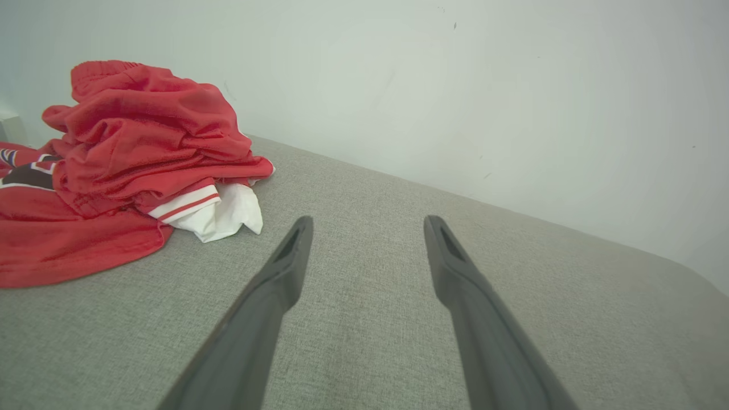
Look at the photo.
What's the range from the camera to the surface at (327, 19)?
Approximately 0.508 m.
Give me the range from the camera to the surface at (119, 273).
0.206 m, roughly.
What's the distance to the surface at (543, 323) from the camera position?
Estimated at 0.263 m.
